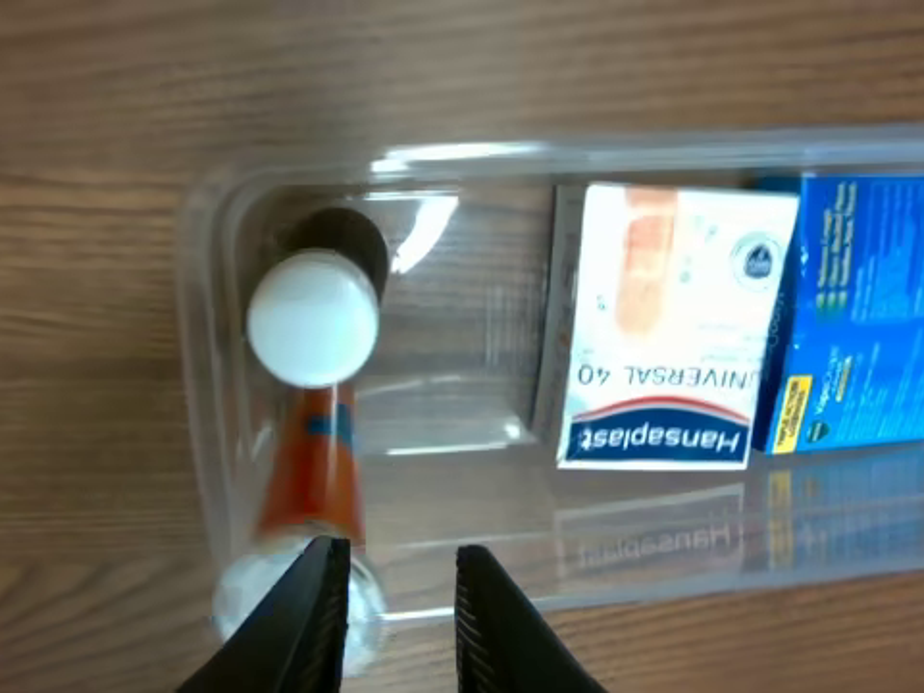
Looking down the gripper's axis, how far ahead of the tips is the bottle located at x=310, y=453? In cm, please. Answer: ~8.3 centimeters
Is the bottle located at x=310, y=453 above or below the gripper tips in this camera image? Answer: above
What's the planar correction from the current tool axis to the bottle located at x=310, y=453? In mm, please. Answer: left: 26 millimeters / down: 38 millimeters
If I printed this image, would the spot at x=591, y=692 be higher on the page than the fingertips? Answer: no
